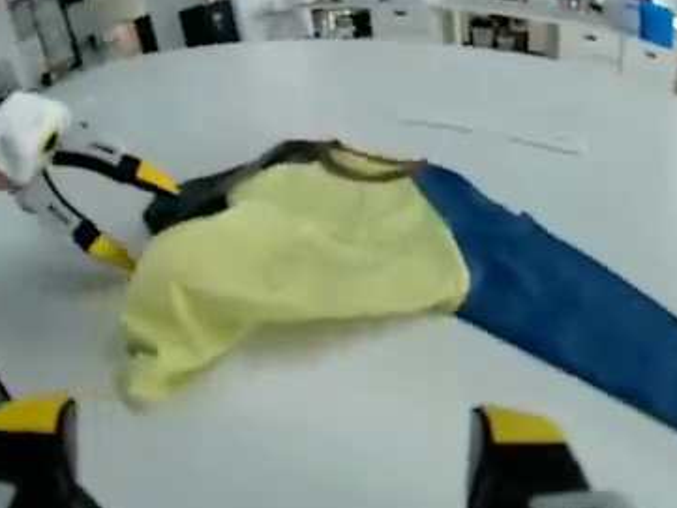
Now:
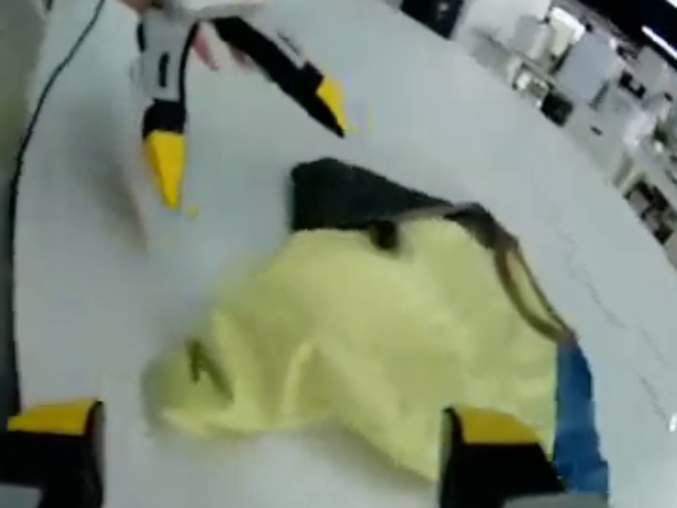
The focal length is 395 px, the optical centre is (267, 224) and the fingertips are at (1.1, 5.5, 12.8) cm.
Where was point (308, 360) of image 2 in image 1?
[187, 301]
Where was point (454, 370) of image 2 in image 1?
[317, 246]
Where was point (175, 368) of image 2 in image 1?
[125, 364]
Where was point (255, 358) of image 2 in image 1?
[165, 324]
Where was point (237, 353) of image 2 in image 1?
[149, 328]
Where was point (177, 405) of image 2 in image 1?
[132, 381]
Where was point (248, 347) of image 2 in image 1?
[156, 321]
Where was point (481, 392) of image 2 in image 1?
[358, 251]
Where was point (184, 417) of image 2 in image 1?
[142, 385]
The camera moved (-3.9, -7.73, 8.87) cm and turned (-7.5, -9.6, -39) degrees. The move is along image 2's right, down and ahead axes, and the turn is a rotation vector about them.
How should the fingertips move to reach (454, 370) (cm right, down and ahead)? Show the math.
Match in image 1: (317, 246)
Lens distortion: too large to triangulate
Depth ≈ 22.6 cm
Right of the camera ≈ 12.3 cm
Down from the camera ≈ 9.6 cm
From the fingertips = (right, down, depth) - fingertips = (12.3, 9.6, 22.6) - (1.1, 5.5, 12.8) = (11.2, 4.1, 9.8) cm
Between the fingers? no
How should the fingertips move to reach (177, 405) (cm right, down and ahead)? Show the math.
Match in image 1: (132, 381)
Lens distortion: too large to triangulate
Depth ≈ 17.0 cm
Right of the camera ≈ -4.3 cm
Down from the camera ≈ 8.6 cm
From the fingertips = (right, down, depth) - fingertips = (-4.3, 8.6, 17.0) - (1.1, 5.5, 12.8) = (-5.4, 3.1, 4.2) cm
Between the fingers? no
